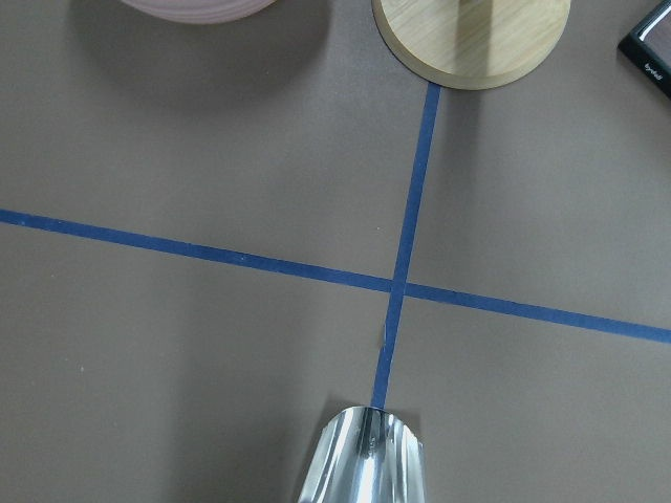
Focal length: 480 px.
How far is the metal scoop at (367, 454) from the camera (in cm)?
33.9
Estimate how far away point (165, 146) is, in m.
0.372
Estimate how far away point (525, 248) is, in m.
0.365
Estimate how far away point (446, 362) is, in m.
0.359
